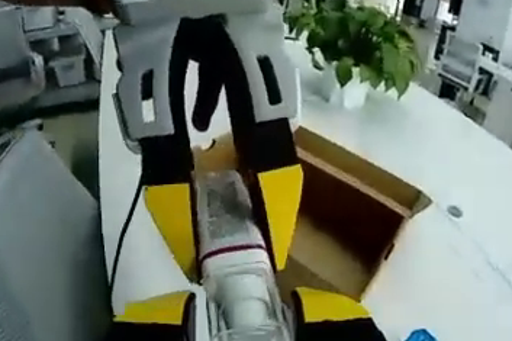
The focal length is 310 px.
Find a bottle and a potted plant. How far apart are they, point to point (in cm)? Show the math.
Bottle: pixel (248, 331), depth ≈ 8.3 cm
Potted plant: pixel (361, 48), depth ≈ 67.3 cm
Gap across the image ≈ 43.4 cm
Depth gap = 67.3 − 8.3 = 59.0 cm
Straight-line distance = √(gap across the image² + depth gap²) = √(43.4² + 59.0²) = 73.2 cm
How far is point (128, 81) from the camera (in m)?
0.134
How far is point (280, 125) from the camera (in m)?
0.136
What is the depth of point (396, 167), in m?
0.592
